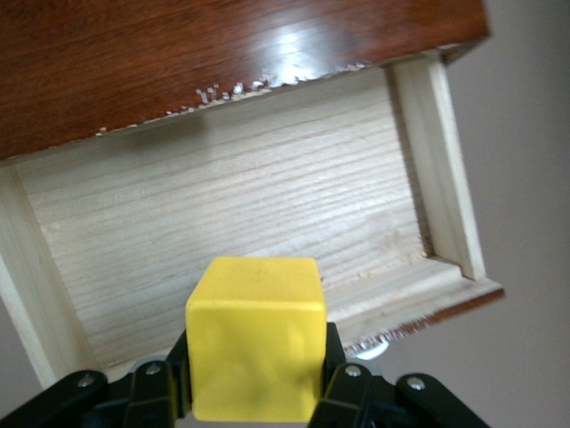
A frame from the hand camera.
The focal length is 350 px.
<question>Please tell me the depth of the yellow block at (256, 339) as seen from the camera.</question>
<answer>The camera is 11.7 cm from the yellow block at (256, 339).</answer>
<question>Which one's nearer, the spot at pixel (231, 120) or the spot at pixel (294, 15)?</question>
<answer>The spot at pixel (294, 15), by the look of it.</answer>
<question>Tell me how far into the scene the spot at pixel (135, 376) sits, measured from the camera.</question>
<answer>That's 11.1 cm.</answer>
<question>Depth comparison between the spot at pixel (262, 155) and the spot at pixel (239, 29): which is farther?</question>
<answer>The spot at pixel (262, 155).</answer>
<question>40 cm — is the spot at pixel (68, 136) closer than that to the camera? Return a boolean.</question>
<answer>True</answer>
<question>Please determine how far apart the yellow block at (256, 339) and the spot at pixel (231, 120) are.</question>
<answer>About 19.0 cm apart.</answer>
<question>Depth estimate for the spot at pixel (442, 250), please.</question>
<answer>Roughly 29.2 cm from the viewpoint.</answer>
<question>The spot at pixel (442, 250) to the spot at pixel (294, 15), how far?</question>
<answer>Approximately 21.6 cm.</answer>
